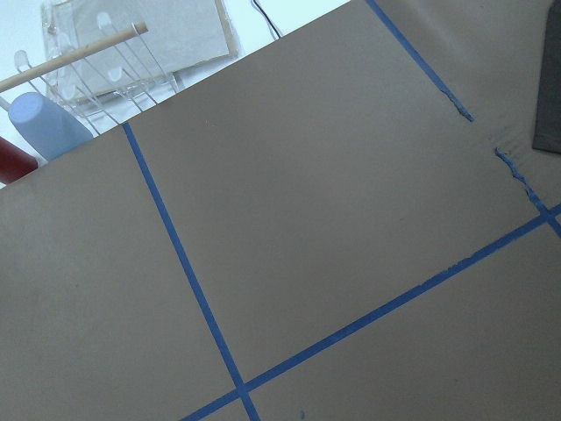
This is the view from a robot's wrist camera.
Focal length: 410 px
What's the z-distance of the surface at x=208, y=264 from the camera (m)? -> It's about 0.507 metres away.
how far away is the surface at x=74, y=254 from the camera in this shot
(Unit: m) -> It's about 0.534 metres away.
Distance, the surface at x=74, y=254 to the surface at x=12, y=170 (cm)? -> It's about 19.4 centimetres.
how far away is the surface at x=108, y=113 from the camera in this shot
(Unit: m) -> About 0.673 metres.
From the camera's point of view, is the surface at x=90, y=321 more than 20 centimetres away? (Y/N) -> Y.
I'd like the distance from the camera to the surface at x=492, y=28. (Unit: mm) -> Close to 557 millimetres.
